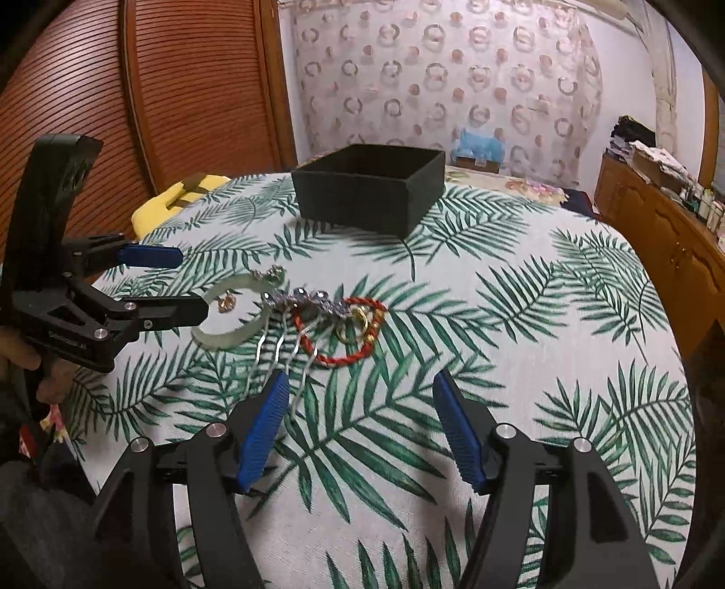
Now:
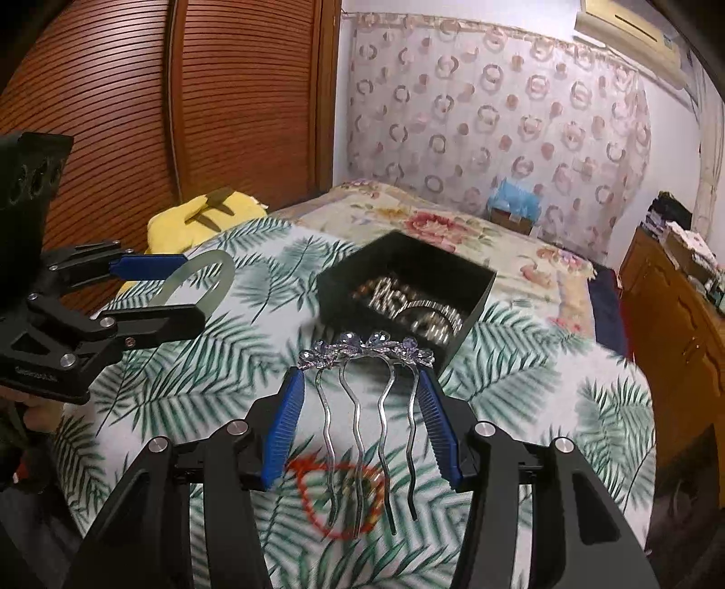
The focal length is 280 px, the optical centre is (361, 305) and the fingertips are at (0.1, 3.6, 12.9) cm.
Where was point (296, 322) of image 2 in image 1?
[281, 223]
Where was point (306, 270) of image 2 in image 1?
[283, 194]
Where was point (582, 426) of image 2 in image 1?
[564, 258]
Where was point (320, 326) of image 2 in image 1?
[301, 221]
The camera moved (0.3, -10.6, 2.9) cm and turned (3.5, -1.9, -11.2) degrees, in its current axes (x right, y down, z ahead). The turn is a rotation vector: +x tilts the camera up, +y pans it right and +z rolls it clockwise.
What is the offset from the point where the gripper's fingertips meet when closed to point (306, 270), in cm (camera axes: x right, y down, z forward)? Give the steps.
Match in image 1: (283, 194)
Lens distortion: too large to triangulate
Depth ≈ 34.5 cm
Right of the camera ≈ -6.9 cm
Down from the camera ≈ -4.5 cm
From the fingertips = (right, down, depth) − fingertips = (-6.9, -4.5, 34.5) − (0.1, 3.6, 12.9) = (-7.0, -8.1, 21.6) cm
Would the fingertips close on that exact spot? no
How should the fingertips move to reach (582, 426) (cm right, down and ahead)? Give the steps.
Match in image 1: (564, 258)
Lens distortion: too large to triangulate
Depth ≈ 17.9 cm
Right of the camera ≈ 20.4 cm
Down from the camera ≈ 11.1 cm
From the fingertips = (right, down, depth) − fingertips = (20.4, 11.1, 17.9) − (0.1, 3.6, 12.9) = (20.3, 7.5, 5.0) cm
Would the fingertips close on that exact spot? no
